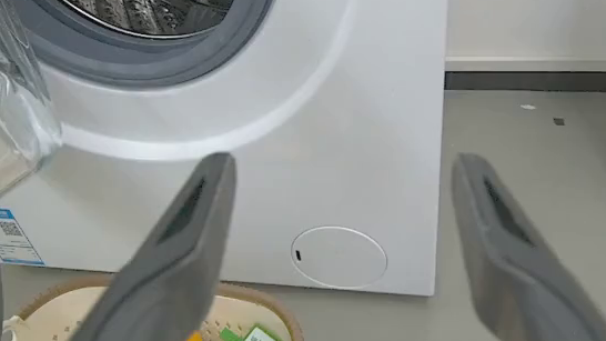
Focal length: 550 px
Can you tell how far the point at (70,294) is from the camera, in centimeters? 58.4
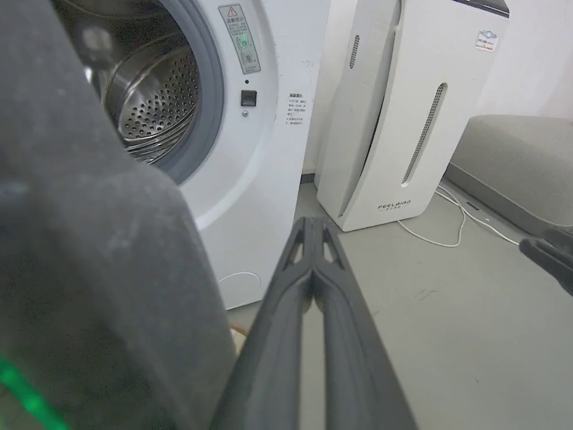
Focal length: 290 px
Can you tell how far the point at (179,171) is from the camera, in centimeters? 45.4
